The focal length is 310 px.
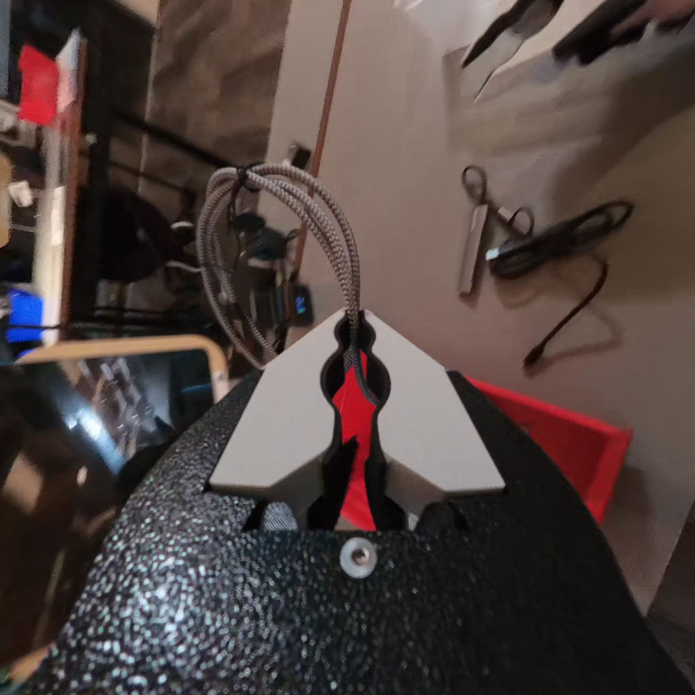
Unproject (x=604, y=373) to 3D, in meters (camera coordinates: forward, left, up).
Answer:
(0.304, -0.260, -0.025)

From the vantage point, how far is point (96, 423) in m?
0.39

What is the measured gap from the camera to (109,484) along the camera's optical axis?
1.225 feet

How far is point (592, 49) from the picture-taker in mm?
233

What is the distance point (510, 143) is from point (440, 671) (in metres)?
0.47

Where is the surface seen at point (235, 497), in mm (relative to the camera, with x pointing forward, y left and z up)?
(63, 22, -30)

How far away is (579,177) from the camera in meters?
0.32

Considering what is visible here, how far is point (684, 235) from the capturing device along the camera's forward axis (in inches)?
10.54

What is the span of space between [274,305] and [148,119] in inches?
150.11

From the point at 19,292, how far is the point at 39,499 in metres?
1.70

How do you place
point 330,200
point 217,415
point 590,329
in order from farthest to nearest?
point 590,329, point 330,200, point 217,415

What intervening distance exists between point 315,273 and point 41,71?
1719 mm

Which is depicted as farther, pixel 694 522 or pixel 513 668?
pixel 694 522

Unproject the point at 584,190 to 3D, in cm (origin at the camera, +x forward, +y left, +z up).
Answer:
(31.5, -24.9, 16.6)

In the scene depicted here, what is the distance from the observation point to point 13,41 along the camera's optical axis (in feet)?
7.90

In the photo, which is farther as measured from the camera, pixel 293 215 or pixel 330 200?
pixel 293 215

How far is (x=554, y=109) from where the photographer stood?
331 mm

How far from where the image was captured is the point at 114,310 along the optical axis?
7.525 feet

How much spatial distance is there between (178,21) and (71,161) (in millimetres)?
2572

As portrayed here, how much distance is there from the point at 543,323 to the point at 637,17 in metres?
0.25

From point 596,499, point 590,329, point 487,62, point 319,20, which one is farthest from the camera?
point 319,20

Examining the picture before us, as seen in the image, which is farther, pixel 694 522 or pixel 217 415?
pixel 694 522

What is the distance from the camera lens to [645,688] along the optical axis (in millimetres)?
39
